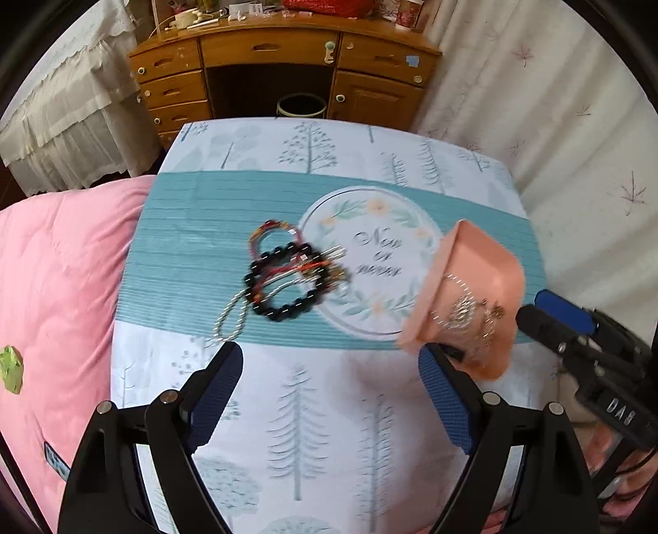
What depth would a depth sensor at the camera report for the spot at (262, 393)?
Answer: 236mm
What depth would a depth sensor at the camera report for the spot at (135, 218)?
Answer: 424mm
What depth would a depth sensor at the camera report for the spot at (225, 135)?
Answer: 345mm
